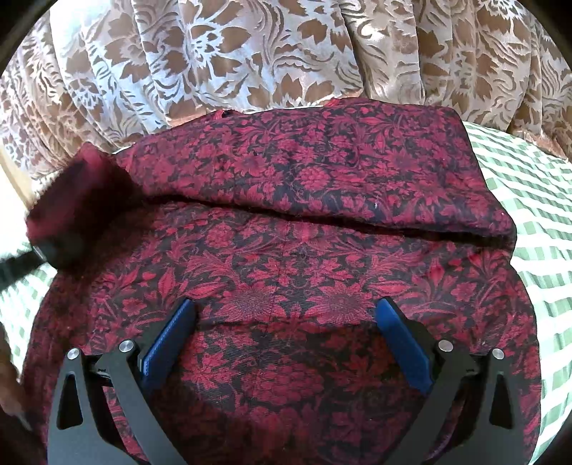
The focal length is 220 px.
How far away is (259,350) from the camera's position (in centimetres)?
9.2

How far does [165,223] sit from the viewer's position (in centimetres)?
15.5

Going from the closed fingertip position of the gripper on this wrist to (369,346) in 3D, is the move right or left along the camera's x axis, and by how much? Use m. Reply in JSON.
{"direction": "right", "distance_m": 0.037}

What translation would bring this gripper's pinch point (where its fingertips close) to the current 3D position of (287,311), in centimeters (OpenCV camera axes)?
(-0.1, -0.2, -2.4)

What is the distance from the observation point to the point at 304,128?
16.3 cm

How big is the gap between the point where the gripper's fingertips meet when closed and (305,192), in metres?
0.066

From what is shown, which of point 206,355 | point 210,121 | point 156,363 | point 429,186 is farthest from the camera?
point 210,121

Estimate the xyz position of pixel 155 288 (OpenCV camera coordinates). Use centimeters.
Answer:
(-8.1, 3.0, 11.8)

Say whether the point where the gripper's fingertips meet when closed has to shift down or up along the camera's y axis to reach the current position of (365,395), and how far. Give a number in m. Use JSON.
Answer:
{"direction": "down", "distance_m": 0.029}

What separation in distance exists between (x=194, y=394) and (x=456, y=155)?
0.235m

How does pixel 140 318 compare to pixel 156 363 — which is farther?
pixel 140 318

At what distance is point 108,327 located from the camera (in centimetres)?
9.7

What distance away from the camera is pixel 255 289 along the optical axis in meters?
0.115

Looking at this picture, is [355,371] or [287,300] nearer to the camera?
[355,371]

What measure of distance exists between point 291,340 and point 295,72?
1.281ft

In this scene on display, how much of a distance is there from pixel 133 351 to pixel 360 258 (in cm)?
12.1

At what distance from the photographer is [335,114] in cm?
16.9

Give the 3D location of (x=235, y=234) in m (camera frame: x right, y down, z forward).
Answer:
(-0.033, -0.004, 0.140)

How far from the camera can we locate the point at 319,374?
83 mm

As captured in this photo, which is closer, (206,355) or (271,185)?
(206,355)

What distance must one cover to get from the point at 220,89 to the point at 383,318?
16.50 inches

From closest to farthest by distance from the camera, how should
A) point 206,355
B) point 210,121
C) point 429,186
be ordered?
point 206,355 → point 429,186 → point 210,121

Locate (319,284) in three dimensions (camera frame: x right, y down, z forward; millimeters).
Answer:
(17, 23, 114)

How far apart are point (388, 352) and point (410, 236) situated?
0.073m

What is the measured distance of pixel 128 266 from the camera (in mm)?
131

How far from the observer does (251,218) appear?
14.7 cm

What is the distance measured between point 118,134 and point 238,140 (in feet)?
1.450
